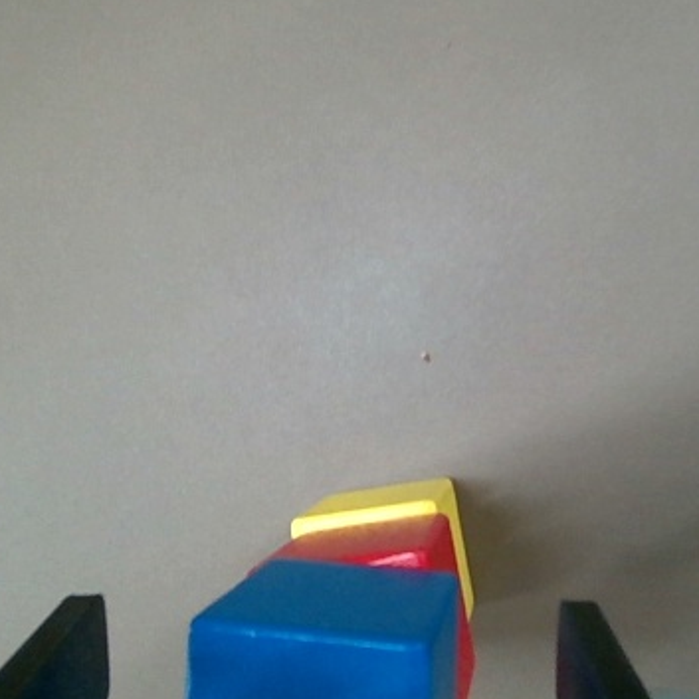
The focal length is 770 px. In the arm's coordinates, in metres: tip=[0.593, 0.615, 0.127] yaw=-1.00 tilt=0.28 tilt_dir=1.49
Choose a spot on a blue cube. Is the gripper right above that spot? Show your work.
Blue cube: at (323, 698)
Where the gripper would land: (340, 620)
Offset right in the image: about 0.002 m
Offset up in the image: about -0.010 m
Image right, in the arm's axes = (cos(yaw), sin(yaw)) = (cos(-1.00), sin(-1.00)) = (0.540, -0.841)
Image up, in the arm's axes = (-sin(yaw), cos(yaw)) = (0.841, 0.540)
Move = offset right * image right + offset up * image up = 0.002 * (0.540, -0.841) + (-0.010) * (0.841, 0.540) = (-0.007, -0.007) m
Target = tip + move = (0.593, 0.615) + (-0.007, -0.007) = (0.586, 0.608) m
Length of the move = sqrt((-0.007)^2 + (-0.007)^2) = 0.010 m
Lined up (within 0.02 m)? 0.010 < 0.02, so yes
